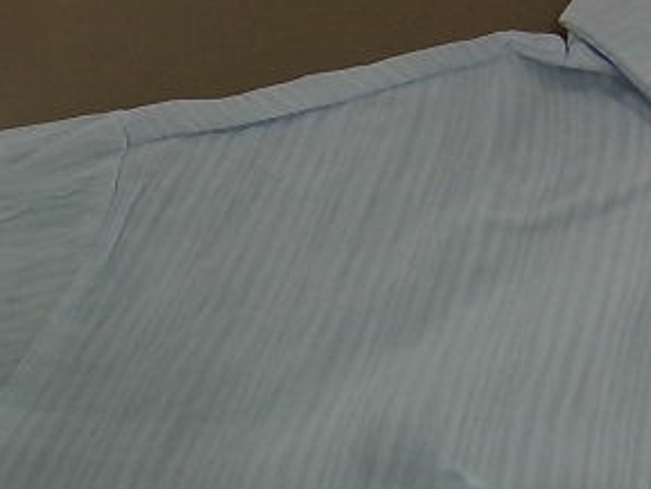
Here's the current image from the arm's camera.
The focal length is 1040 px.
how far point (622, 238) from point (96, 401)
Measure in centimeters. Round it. About 17 centimetres.
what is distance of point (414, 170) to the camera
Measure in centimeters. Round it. About 35 centimetres.
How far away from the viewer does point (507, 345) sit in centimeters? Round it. About 31 centimetres.
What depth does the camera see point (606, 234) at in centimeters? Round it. About 33 centimetres.
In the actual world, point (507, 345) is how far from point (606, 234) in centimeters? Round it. About 5 centimetres.
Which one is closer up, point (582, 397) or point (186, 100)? Point (582, 397).
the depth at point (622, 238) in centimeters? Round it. About 33 centimetres.
